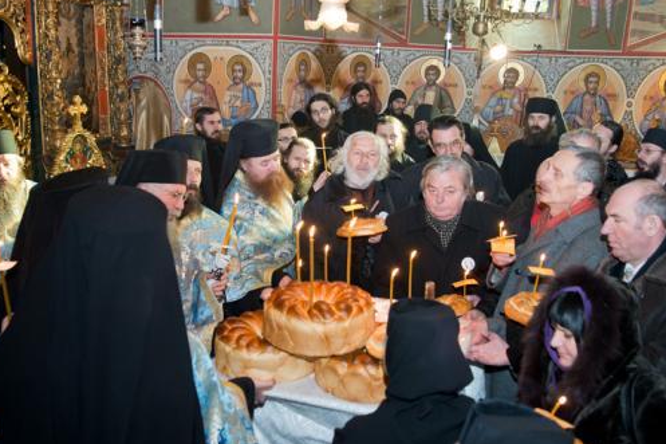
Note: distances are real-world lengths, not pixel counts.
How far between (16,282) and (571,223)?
2.91 meters

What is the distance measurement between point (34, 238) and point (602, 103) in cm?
1206

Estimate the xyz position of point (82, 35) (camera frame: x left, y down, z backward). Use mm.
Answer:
(3306, -2455, -7987)

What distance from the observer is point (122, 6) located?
8.42 m

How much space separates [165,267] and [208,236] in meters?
1.96

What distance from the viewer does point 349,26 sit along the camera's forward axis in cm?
601

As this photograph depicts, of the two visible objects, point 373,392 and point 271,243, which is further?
point 271,243

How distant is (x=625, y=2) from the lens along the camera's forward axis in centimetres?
1214

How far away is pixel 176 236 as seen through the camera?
3153mm

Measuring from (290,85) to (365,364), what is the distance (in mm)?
8740

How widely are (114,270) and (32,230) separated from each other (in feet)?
3.92

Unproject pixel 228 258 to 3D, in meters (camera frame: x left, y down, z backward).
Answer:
(0.57, 0.20, -3.29)

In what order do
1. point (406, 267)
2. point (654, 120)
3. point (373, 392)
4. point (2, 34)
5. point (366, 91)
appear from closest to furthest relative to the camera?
point (373, 392)
point (406, 267)
point (2, 34)
point (366, 91)
point (654, 120)

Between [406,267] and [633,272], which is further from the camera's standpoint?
[406,267]

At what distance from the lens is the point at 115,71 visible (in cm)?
850

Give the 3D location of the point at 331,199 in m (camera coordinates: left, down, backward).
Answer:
(0.01, -0.17, -4.68)

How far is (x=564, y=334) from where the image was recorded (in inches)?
87.6

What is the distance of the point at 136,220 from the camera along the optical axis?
1810 mm

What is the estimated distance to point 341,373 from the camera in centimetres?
277

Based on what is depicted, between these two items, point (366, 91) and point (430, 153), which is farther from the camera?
point (366, 91)

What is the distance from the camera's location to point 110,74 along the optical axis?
8437 millimetres

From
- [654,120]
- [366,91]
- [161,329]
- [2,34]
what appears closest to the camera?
[161,329]

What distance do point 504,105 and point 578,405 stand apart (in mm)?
11518
